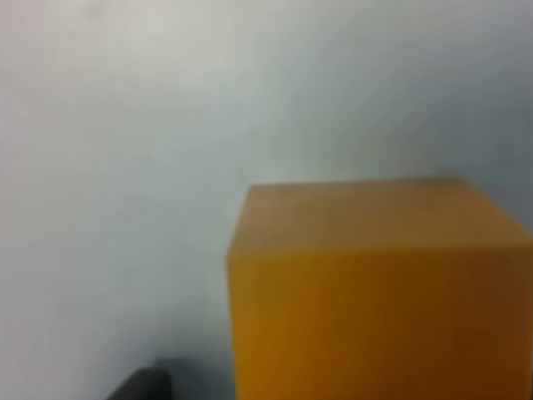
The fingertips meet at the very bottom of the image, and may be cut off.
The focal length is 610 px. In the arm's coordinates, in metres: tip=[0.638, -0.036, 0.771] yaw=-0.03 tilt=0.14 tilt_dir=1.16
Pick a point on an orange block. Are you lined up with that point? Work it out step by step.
Orange block: at (384, 296)
Spot straight below the gripper: (313, 391)
Error right in the picture ≈ 0.007 m
Error up in the picture ≈ 0.030 m
Picture right, in the arm's axes = (cos(yaw), sin(yaw)) = (cos(-0.03), sin(-0.03)) = (1.000, -0.030)
Picture up, in the arm's axes = (-sin(yaw), cos(yaw)) = (0.030, 1.000)
Move = error right · picture right + error up · picture up = 0.007 · (1.000, -0.030) + 0.030 · (0.030, 1.000) = (0.008, 0.030) m
Goal = tip + move = (0.638, -0.036) + (0.008, 0.030) = (0.646, -0.006) m
Length of the move = √(0.008² + 0.030²) = 0.031 m
Lined up (within 0.02 m)? 0.031 ≥ 0.02, so no
